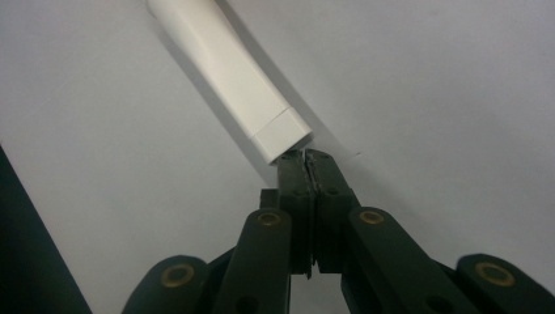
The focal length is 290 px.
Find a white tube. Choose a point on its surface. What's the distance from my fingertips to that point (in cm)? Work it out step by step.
Where the fingertips would meet: at (299, 178), depth ≈ 11.2 cm
White tube: at (193, 21), depth ≈ 11.5 cm
Forward = object depth - fingertip depth = 11.5 - 11.2 = 0.3 cm
Right of the fingertips ≈ -4.3 cm
Down from the fingertips ≈ -6.4 cm
Distance = sqrt(forward^2 + right^2 + down^2) = sqrt(0.3^2 + (-4.3)^2 + (-6.4)^2) = 7.7 cm
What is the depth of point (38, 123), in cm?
14.6
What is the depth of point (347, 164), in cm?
11.2
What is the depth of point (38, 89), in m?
0.148
